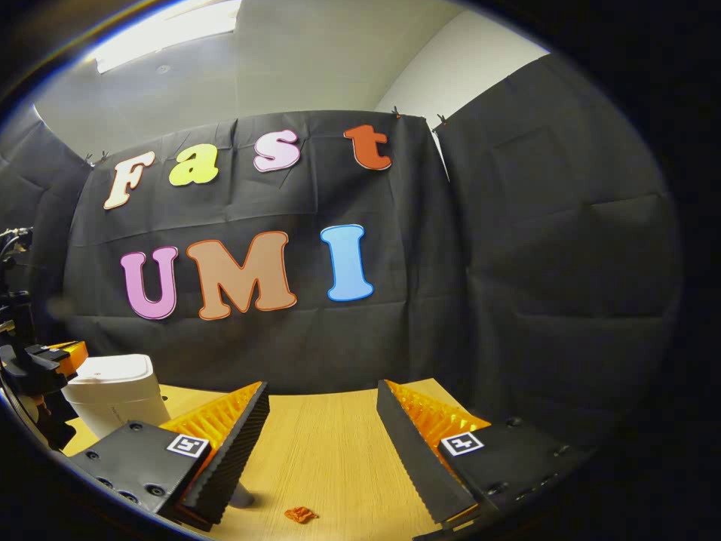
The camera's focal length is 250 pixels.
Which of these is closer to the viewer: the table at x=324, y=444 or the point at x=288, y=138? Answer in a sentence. Pretty sure it's the table at x=324, y=444.
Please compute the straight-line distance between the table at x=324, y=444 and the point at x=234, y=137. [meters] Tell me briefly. Best guess: 1.279 meters.
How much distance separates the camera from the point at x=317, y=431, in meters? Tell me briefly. About 0.489 meters.
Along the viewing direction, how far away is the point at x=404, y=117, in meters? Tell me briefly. 1.064 meters from the camera.
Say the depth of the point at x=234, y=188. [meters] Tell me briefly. 0.785 meters, roughly.
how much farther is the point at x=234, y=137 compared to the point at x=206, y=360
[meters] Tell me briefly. Around 0.156 meters, I think.
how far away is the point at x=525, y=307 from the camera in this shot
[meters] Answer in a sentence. I'd estimate 0.713 meters.
